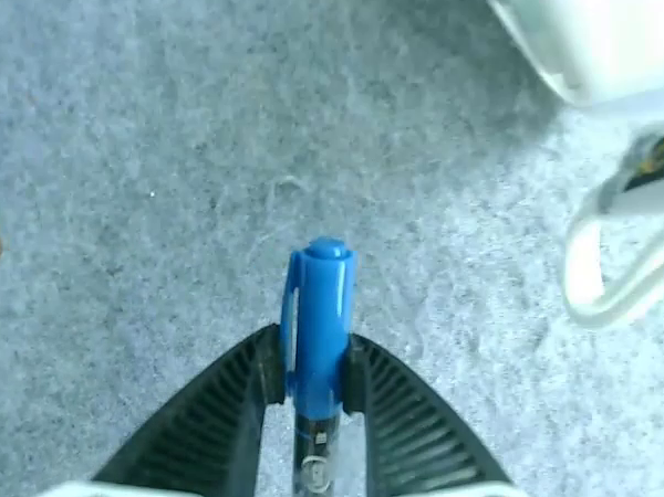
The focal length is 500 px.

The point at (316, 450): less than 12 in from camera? yes
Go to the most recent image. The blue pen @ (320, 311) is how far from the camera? around 4.5 in
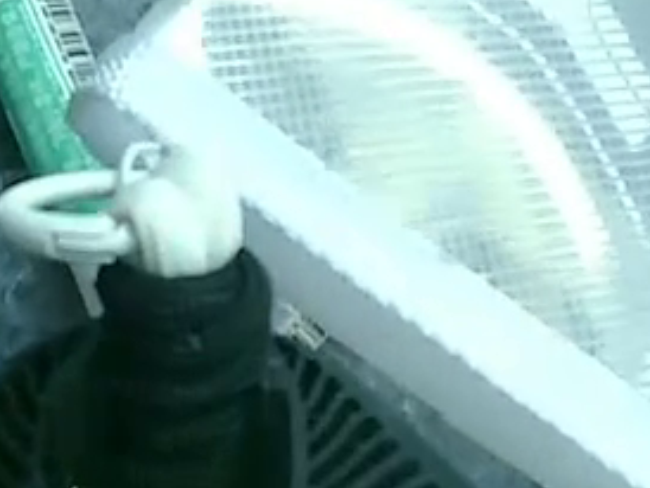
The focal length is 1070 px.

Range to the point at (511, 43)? around 8.3 in
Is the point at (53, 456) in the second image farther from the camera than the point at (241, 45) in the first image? no
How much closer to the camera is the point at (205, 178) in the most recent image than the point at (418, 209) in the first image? 4.4 in
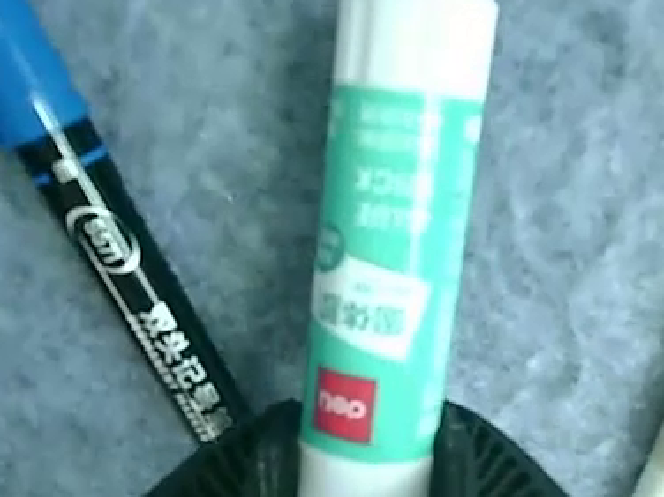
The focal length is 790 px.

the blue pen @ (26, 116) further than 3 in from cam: yes
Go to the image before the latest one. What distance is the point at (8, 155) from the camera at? around 8.0 in
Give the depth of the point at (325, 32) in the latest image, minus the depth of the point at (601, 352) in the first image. -4.7 in
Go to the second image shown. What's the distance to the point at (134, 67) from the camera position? around 5.0 in
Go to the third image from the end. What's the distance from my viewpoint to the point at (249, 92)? around 8.0 in
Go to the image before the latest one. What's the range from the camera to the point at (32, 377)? around 4.4 in
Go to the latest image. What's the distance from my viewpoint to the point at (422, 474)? around 4.3 in
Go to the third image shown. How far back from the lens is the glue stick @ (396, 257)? around 3.8 in
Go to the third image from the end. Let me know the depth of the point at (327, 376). around 4.7 in
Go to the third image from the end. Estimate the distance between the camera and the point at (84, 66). around 7.6 in
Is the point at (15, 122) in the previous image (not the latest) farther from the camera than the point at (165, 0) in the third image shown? yes
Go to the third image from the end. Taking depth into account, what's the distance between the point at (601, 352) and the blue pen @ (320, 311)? around 6.9 in
